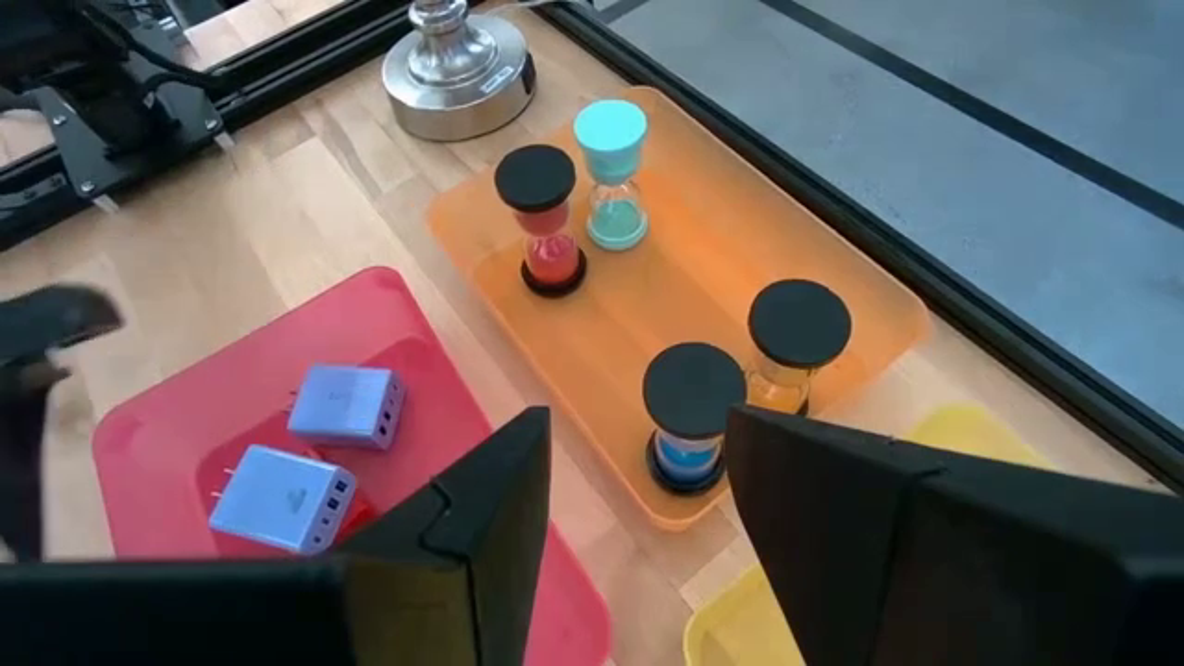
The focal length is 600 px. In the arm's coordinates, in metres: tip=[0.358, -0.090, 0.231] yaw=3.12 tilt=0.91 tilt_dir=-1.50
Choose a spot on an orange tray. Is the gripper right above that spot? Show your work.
Orange tray: pixel (737, 239)
Where the gripper would land: (664, 605)
Offset right in the image ≈ 0.066 m
Offset up in the image ≈ 0.240 m
Image right, in the arm's axes = (cos(yaw), sin(yaw)) = (cos(3.12), sin(3.12)) = (-1.000, 0.022)
Image up, in the arm's axes = (-sin(yaw), cos(yaw)) = (-0.022, -1.000)
Move = offset right × image right + offset up × image up = 0.066 × (-1.000, 0.022) + 0.240 × (-0.022, -1.000) = (-0.071, -0.239) m
Goal = tip + move = (0.358, -0.090) + (-0.071, -0.239) = (0.287, -0.329) m
Length of the move = √((-0.071)² + (-0.239)²) = 0.249 m
Lined up (within 0.02 m)? 0.249 ≥ 0.02, so no
